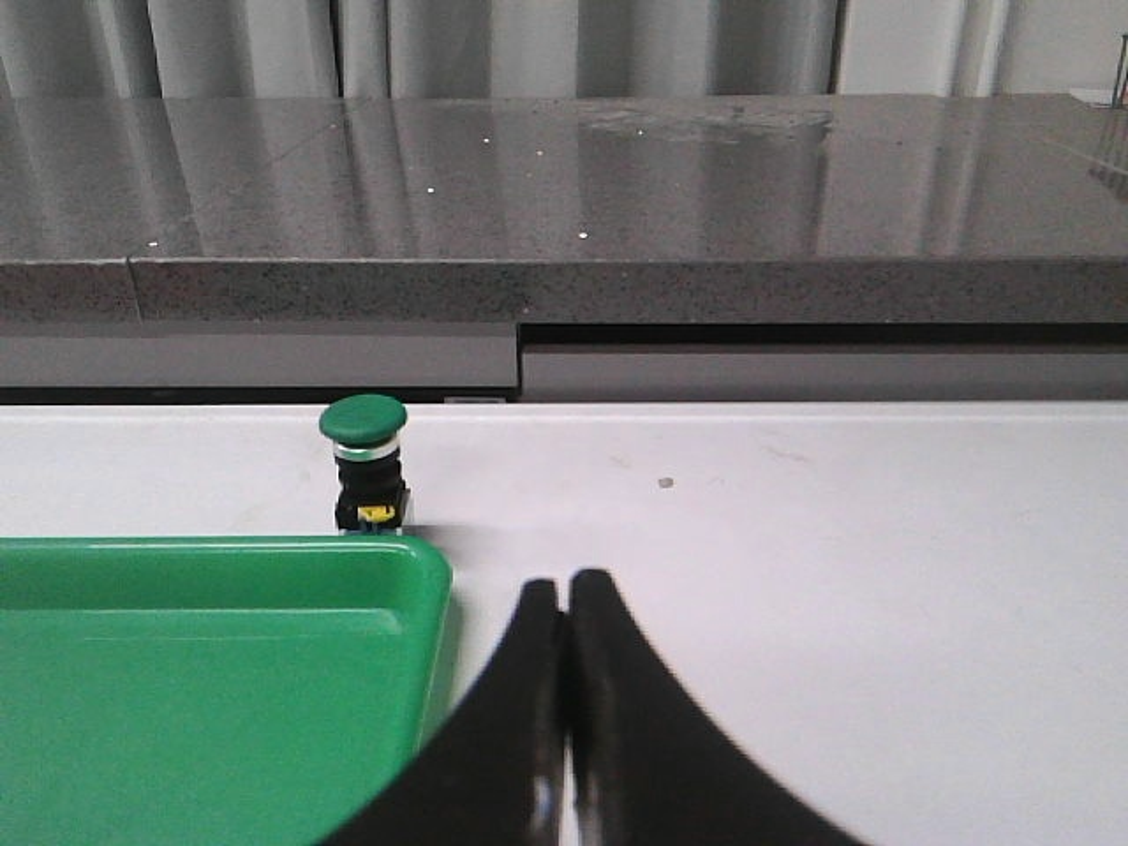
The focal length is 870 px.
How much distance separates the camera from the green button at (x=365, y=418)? approximately 38.4 centimetres
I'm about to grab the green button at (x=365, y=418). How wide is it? approximately 3.7 centimetres
